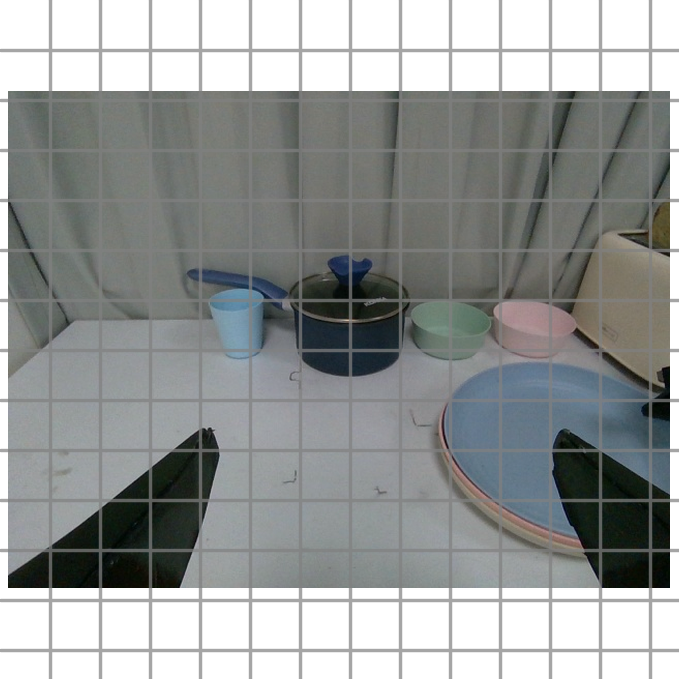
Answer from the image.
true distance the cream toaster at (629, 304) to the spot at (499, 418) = 272 mm
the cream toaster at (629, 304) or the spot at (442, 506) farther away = The cream toaster at (629, 304)
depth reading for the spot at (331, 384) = 552 mm
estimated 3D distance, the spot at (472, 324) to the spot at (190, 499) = 610 mm
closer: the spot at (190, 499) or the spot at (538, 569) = The spot at (190, 499)
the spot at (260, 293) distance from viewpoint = 602 mm
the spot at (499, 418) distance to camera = 470 mm
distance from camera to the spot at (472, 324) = 643 mm
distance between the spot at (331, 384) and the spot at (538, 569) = 308 mm
